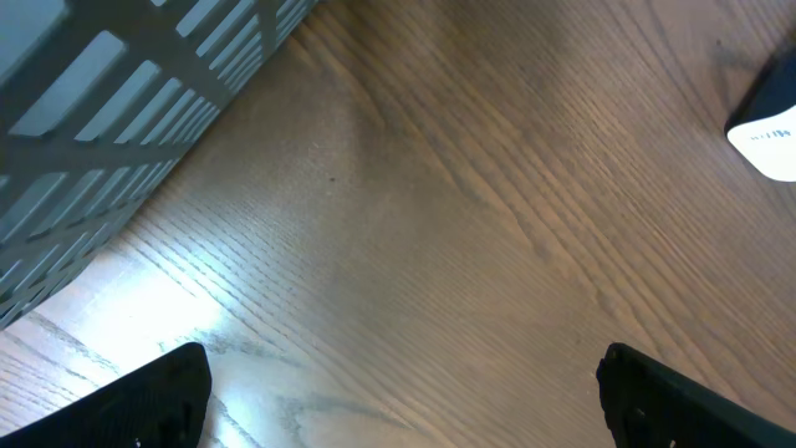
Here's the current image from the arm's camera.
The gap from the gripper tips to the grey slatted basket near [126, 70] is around 10.8 centimetres.
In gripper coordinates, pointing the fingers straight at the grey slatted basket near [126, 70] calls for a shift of 7.5 centimetres left and 6.2 centimetres up.
